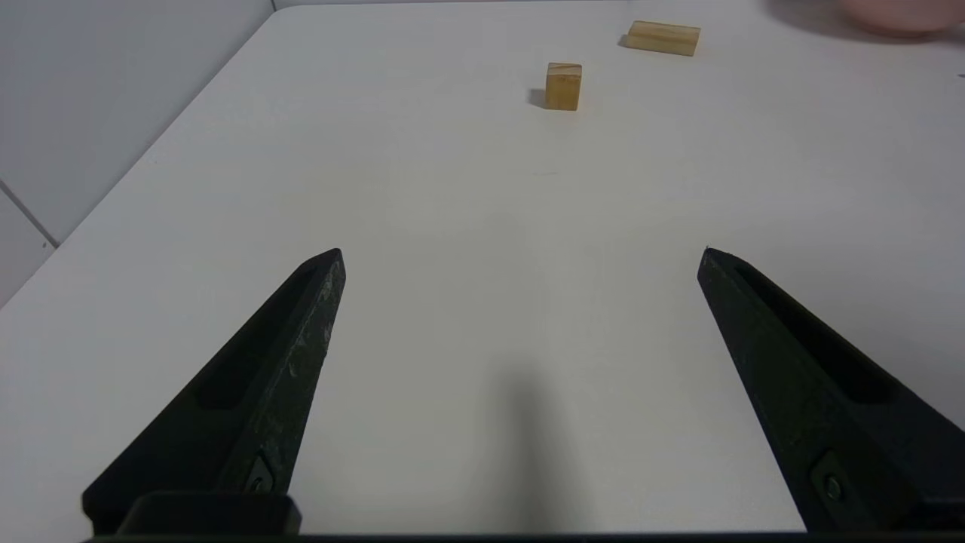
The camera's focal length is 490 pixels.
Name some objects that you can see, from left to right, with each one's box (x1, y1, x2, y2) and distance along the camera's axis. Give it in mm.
wooden block: [545, 63, 582, 111], 356 mm
wooden block: [623, 20, 700, 57], 426 mm

